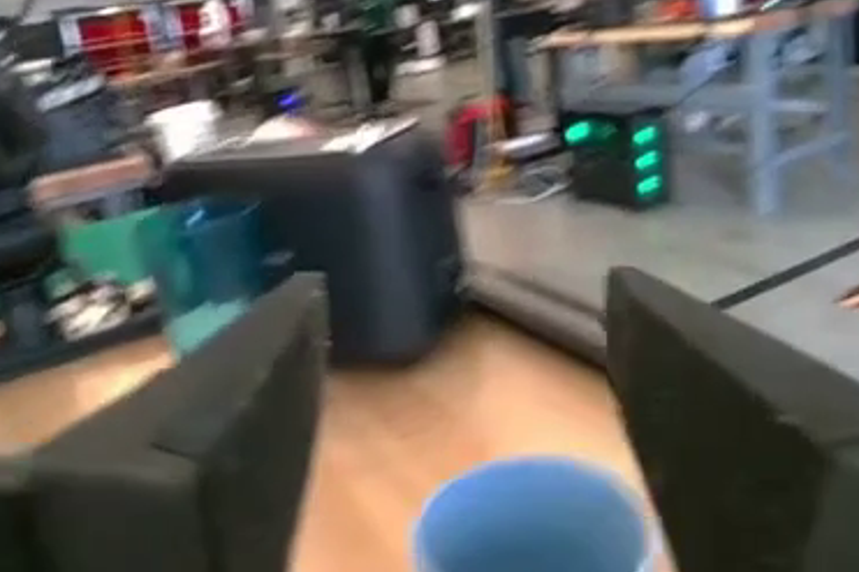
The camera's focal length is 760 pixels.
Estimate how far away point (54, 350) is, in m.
0.715
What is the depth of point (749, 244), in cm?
301.1
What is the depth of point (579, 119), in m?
3.945
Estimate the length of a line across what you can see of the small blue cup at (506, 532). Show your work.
Physical span: about 7.6 cm
Edges: (415, 532), (647, 532)
Apparent span = 647 - 415 = 232 px
